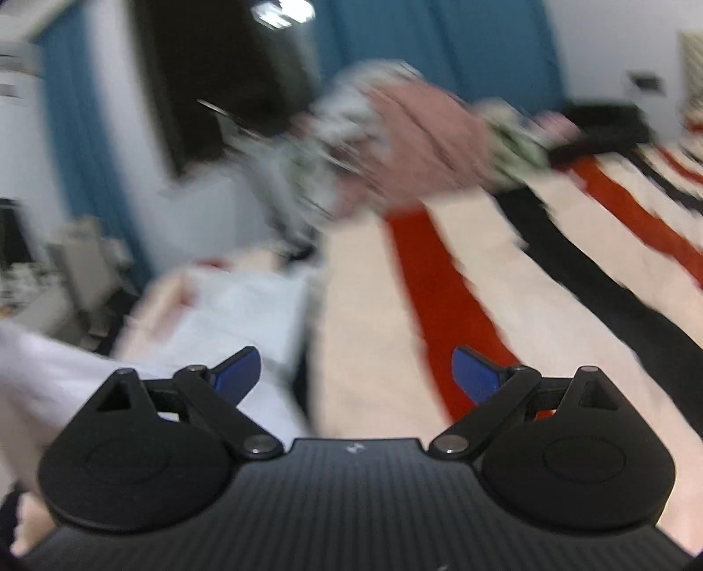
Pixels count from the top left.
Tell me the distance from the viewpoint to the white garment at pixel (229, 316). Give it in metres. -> 0.472 metres
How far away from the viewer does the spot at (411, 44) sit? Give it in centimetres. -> 134.5 centimetres
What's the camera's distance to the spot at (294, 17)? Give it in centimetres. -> 137.0 centimetres
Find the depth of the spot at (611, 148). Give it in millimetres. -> 926 millimetres
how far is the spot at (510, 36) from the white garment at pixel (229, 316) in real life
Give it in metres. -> 1.938 metres
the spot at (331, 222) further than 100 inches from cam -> no
